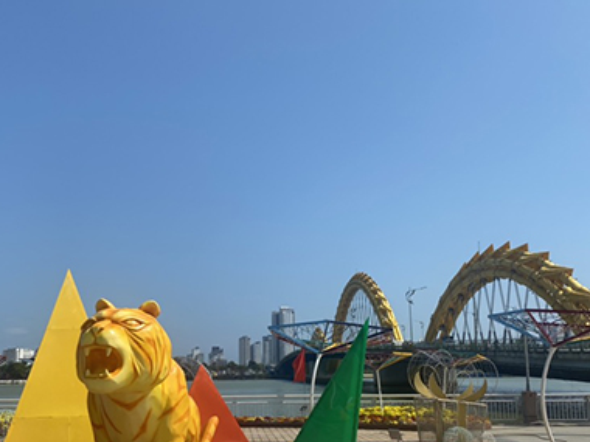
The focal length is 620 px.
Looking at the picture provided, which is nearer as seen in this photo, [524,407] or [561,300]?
[524,407]

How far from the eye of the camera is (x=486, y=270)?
54275mm

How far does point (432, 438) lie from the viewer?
14685mm

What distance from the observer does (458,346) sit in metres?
56.7

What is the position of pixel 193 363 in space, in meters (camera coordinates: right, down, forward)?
(-5.93, 8.37, 35.39)

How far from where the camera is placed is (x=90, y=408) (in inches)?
215

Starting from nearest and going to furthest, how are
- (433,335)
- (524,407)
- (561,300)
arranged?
(524,407) → (561,300) → (433,335)

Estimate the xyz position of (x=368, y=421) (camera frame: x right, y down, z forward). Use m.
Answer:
(2.42, 6.64, 20.22)

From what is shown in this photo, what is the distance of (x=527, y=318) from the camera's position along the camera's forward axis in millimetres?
14275

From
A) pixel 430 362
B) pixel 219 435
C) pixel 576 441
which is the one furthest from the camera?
pixel 430 362

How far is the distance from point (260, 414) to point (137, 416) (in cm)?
1806

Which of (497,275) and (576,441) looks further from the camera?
(497,275)

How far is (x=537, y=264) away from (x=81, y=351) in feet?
146

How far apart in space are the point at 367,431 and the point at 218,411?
12.5m

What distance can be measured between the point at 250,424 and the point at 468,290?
139ft

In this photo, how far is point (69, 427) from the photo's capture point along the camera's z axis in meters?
7.23

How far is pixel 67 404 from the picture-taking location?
23.7ft

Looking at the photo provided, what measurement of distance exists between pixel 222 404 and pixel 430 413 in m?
8.21

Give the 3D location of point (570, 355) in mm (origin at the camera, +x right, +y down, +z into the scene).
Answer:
(17426, 8704, 40112)

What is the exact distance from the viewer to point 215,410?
25.8 ft

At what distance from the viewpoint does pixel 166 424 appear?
17.6 ft

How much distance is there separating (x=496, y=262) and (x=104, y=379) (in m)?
51.0

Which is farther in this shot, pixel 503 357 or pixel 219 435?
pixel 503 357
